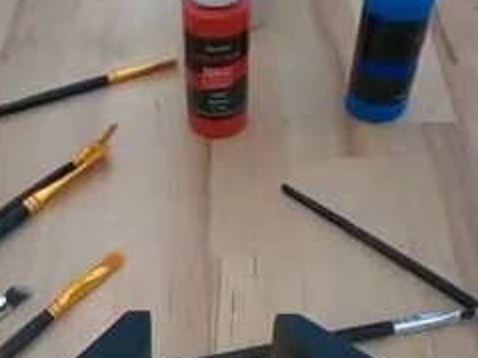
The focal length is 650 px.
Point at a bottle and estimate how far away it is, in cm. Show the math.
Location: (399, 3)
Endpoints: (363, 11), (428, 23)
Apparent span = √((428 - 363)² + (23 - 11)²) = 66 px
True span ≈ 3.1 cm
Depth = focal length × true span / apparent span = 650 × 3.1 / 66 = 30.5 cm
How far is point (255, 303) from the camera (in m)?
0.292
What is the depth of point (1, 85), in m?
0.404
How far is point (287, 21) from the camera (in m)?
0.422
